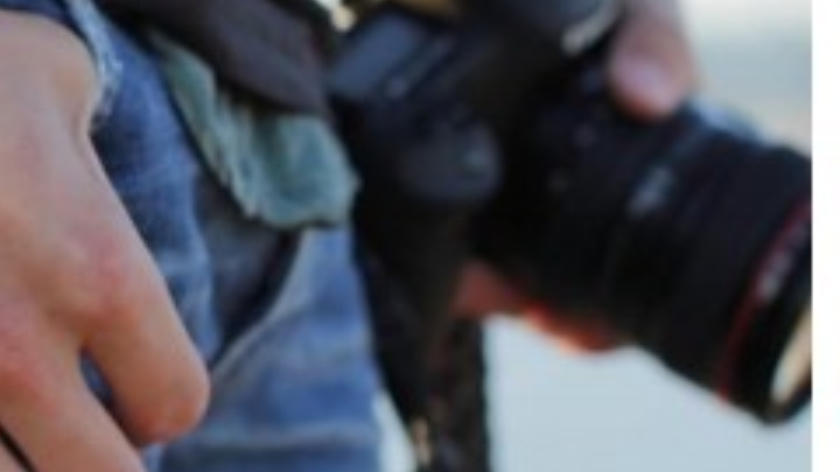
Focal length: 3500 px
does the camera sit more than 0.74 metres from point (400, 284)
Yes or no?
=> yes
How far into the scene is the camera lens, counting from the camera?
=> about 1.084 metres
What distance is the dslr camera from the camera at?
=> about 1.109 metres
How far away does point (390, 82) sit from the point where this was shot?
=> about 1.073 metres
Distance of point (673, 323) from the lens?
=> about 1.088 metres
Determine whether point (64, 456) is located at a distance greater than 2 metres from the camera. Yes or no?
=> no
